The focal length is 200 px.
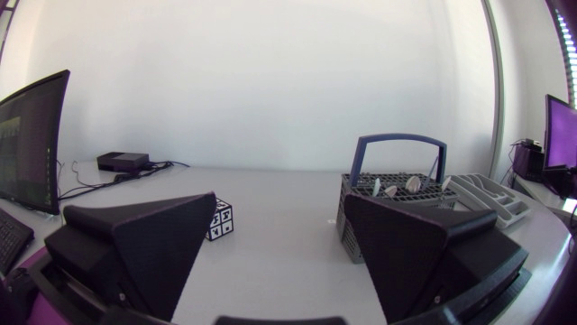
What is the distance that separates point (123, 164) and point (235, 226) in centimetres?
57.1

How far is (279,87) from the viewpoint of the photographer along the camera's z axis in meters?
0.76

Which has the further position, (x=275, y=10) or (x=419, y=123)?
(x=419, y=123)

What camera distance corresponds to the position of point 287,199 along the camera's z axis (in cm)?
55.1

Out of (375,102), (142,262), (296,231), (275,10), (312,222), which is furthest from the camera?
(375,102)

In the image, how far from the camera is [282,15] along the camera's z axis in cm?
70.0

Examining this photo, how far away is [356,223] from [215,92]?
0.77 m

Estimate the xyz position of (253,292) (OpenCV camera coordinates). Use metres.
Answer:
(-0.037, 0.204, 0.236)

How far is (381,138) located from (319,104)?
1.574 feet

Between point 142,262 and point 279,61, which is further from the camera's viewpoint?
point 279,61

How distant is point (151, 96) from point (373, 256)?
3.083 feet

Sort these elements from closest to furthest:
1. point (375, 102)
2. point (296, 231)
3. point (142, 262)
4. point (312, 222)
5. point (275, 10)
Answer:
point (142, 262)
point (296, 231)
point (312, 222)
point (275, 10)
point (375, 102)

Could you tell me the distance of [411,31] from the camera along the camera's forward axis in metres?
0.71

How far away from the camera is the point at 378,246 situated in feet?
0.22

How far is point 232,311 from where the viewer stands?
0.20m

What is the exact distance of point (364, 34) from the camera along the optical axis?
719 mm

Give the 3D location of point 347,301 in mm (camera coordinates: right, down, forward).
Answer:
(94, 213, 214)

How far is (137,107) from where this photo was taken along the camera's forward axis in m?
0.75

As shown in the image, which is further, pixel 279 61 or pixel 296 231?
pixel 279 61

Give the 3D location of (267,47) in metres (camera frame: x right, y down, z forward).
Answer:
(-0.050, -0.388, 0.727)

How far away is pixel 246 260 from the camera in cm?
30.5

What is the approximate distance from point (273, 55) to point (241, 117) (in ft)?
0.90

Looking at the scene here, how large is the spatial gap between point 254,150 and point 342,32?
0.61 meters
